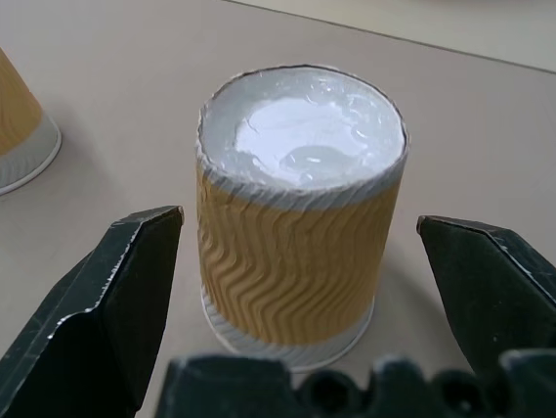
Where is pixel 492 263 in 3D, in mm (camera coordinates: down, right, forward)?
(10, 41, 73)

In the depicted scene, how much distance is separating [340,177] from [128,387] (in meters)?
0.062

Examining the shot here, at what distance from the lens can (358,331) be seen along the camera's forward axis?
0.447ft

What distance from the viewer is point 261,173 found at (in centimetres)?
9.4

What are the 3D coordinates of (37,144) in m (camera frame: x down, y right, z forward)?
(-0.033, -0.125, 0.198)

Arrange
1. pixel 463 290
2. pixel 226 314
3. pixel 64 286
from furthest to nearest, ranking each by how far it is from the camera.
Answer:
1. pixel 226 314
2. pixel 463 290
3. pixel 64 286

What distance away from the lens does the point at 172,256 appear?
98 millimetres

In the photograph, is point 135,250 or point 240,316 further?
point 240,316

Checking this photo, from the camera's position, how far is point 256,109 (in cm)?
11.1

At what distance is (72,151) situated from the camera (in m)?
0.205

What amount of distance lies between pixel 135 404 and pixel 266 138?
0.067 m

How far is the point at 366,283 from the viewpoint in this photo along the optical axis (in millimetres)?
122

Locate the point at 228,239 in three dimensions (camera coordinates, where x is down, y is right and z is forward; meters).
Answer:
(0.008, -0.014, 0.106)

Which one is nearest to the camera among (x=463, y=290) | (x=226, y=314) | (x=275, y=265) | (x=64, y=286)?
(x=64, y=286)

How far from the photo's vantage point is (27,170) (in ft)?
0.634

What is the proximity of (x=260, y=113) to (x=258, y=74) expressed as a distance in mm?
15

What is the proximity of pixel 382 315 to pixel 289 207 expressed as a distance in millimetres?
73

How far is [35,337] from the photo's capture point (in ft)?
0.180

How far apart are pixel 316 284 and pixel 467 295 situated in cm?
4.0

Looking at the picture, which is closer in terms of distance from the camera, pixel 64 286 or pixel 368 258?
pixel 64 286

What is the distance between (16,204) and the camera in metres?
0.181

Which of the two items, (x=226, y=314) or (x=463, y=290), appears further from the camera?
(x=226, y=314)
